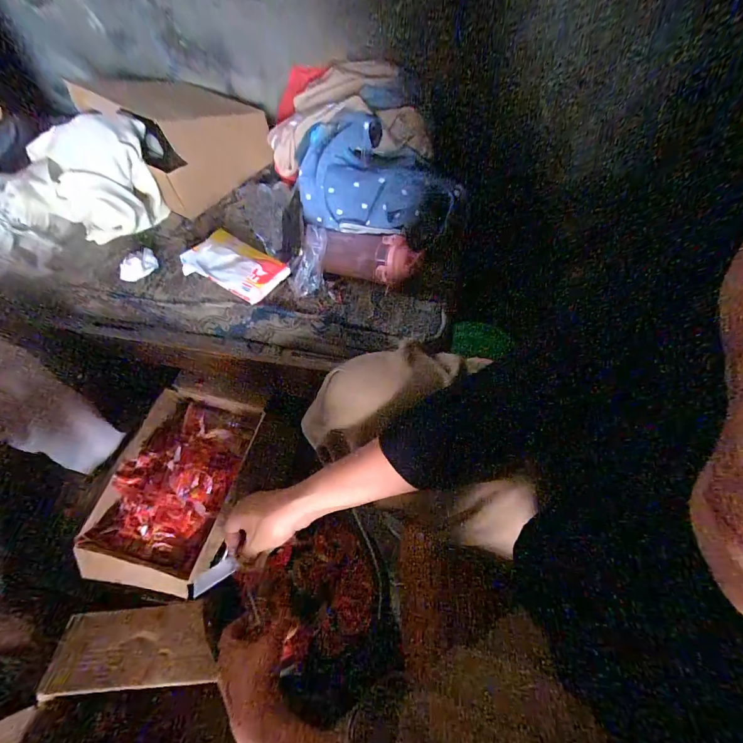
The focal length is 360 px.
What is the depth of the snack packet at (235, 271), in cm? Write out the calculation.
Endpoints: (192, 247), (272, 291)
Real span ~ 15.9 cm
Span in pixels = sqrt((272 - 192)**2 + (291 - 247)**2) = 91 px
Distance from the camera = focal length * real span / span in pixels = 360 * 15.9 / 91 = 62.9 cm
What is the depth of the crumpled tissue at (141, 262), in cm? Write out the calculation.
Endpoints: (119, 276), (157, 259)
Real span ~ 7.8 cm
Span in pixels = sqrt((157 - 119)**2 + (276 - 259)**2) = 42 px
Distance from the camera = focal length * real span / span in pixels = 360 * 7.8 / 42 = 66.9 cm
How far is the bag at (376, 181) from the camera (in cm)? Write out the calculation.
Endpoints: (295, 185), (460, 186)
Real span ~ 28.4 cm
Span in pixels = sqrt((460 - 295)**2 + (186 - 185)**2) = 165 px
Distance from the camera = focal length * real span / span in pixels = 360 * 28.4 / 165 = 62.0 cm
